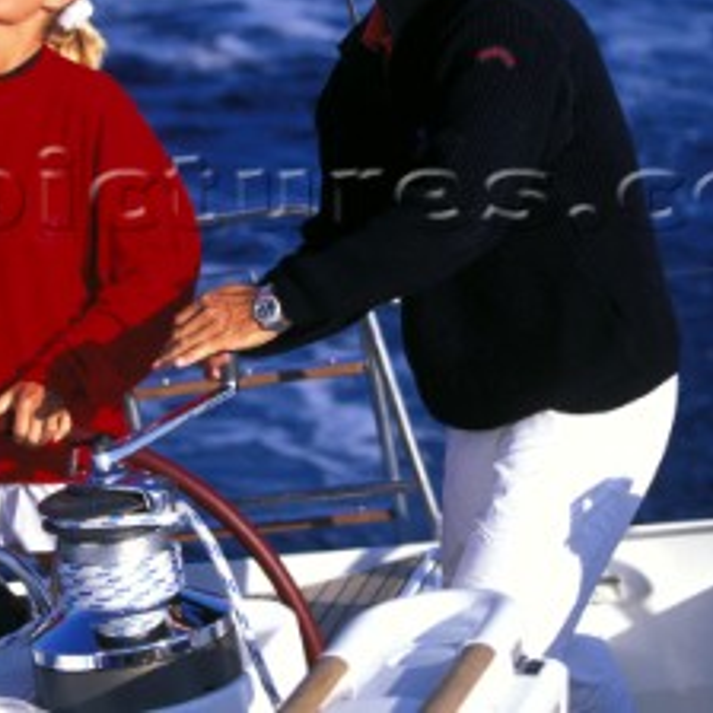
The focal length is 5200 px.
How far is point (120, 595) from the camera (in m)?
3.344
